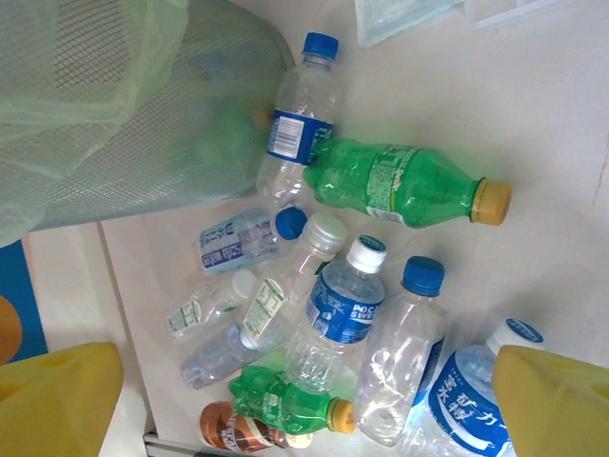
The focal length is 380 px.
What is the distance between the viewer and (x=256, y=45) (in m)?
0.349

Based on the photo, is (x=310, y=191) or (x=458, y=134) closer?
(x=458, y=134)

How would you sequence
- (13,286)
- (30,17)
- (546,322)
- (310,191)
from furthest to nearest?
(13,286)
(310,191)
(546,322)
(30,17)

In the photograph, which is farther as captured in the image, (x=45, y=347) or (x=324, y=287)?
(x=45, y=347)

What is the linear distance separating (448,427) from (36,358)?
26.8cm

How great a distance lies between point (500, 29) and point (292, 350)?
31.9 centimetres

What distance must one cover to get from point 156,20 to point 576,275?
0.336 metres

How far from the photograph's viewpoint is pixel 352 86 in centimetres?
34.9

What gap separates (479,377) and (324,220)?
177 mm

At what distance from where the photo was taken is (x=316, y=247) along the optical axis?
0.347 metres

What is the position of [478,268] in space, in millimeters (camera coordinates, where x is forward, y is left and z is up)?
(296, -140, -31)

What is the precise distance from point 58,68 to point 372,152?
20.7 centimetres

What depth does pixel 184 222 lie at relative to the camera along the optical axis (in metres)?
0.570

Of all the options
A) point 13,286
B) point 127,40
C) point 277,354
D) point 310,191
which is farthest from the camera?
point 13,286

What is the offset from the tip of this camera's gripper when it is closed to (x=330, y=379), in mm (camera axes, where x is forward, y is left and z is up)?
(261, -25, -110)

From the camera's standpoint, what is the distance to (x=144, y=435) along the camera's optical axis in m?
0.785

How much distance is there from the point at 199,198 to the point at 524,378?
1.126ft

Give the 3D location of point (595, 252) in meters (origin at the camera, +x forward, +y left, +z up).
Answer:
(0.246, -0.194, -0.016)

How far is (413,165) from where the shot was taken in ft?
0.857

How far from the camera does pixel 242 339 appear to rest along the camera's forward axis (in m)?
0.442

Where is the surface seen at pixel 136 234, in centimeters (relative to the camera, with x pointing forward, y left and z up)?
(68.5, 30.5, -1.1)

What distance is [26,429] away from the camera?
64 millimetres

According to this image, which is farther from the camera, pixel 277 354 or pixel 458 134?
pixel 277 354

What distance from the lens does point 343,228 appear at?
35.6 centimetres

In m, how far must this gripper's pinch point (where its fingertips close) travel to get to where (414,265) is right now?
0.214

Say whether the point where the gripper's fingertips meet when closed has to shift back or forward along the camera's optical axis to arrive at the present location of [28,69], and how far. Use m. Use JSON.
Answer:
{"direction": "forward", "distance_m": 0.099}

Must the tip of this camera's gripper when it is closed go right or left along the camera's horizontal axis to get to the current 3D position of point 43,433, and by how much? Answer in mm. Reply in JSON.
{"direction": "left", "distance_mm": 49}
